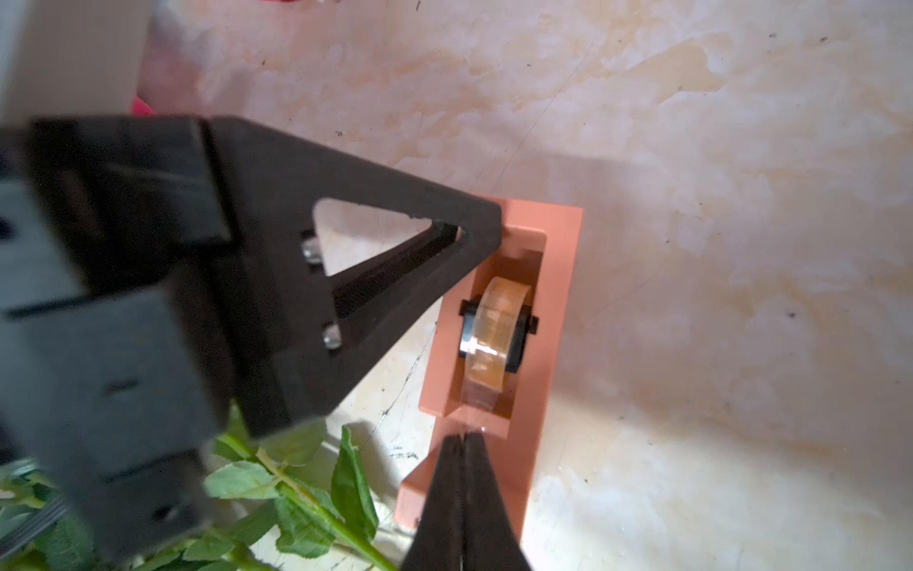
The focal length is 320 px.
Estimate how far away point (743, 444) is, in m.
0.14
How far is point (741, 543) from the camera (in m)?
0.13
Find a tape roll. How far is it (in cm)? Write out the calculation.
Position in the image: (505, 294)
Edges: (474, 405), (508, 280)
Apparent size = sqrt((508 - 474)^2 + (405 - 280)^2) = 130 px
Physical size: about 4.7 cm
Depth = focal length * physical size / apparent size = 320 * 4.7 / 130 = 11.6 cm
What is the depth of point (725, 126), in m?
0.16
